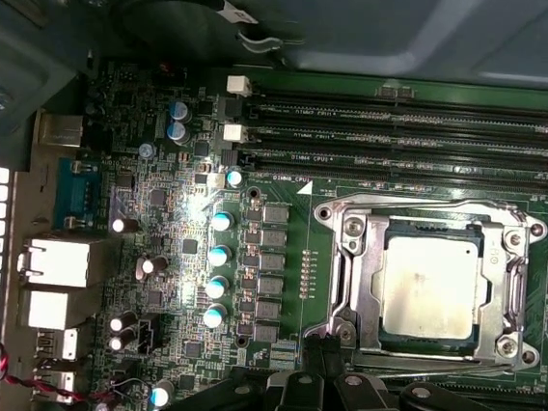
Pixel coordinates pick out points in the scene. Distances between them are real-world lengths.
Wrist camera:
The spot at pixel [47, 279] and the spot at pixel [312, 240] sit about 0.106 meters from each other.
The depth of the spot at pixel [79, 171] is 0.171 meters.
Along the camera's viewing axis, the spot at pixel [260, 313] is 0.164 meters out.
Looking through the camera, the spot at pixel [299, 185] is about 0.171 meters away.
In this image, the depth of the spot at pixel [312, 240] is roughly 0.170 meters.
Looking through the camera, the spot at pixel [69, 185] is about 0.166 meters away.
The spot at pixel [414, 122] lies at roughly 0.167 meters from the camera.
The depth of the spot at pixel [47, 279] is 0.145 meters.
